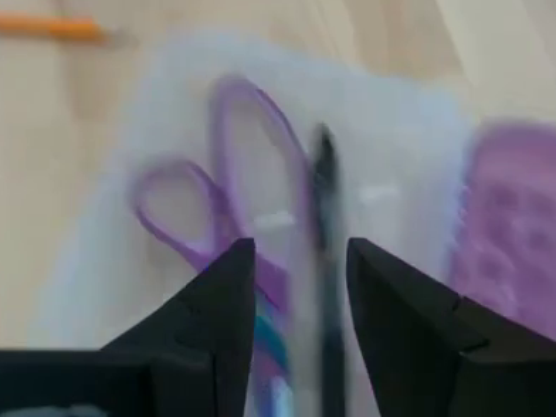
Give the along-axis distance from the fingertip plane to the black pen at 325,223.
Approx. 0.082 metres.
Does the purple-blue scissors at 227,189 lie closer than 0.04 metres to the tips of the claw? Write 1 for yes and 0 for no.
0
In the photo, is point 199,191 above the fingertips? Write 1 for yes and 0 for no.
1.
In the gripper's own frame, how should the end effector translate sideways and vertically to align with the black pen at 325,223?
To line the gripper up with the black pen at 325,223 in its own frame, it should move 0.019 metres to the right and 0.032 metres down.
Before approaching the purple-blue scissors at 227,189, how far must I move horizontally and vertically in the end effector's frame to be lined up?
It's 0.024 metres to the left and 0.020 metres down in the gripper's frame.
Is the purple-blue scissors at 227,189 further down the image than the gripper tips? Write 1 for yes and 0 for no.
0.
